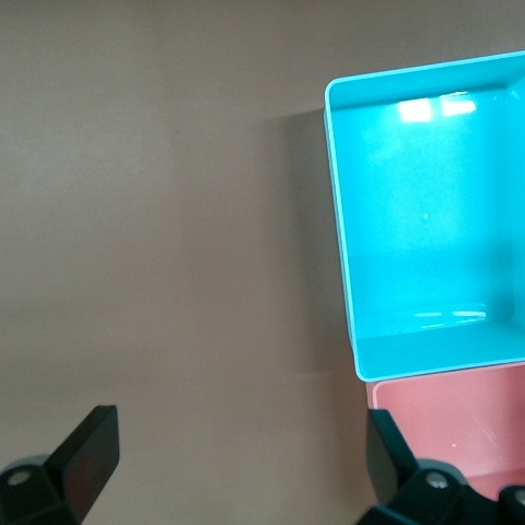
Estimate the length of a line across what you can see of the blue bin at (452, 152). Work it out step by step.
Real span ~ 31.7 cm
Opposite edges: (445, 63), (479, 366)
Span in pixels = sqrt((479 - 445)**2 + (366 - 63)**2) = 305 px
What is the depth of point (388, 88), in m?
0.45
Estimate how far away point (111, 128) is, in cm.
50.8
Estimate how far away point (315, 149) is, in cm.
51.3
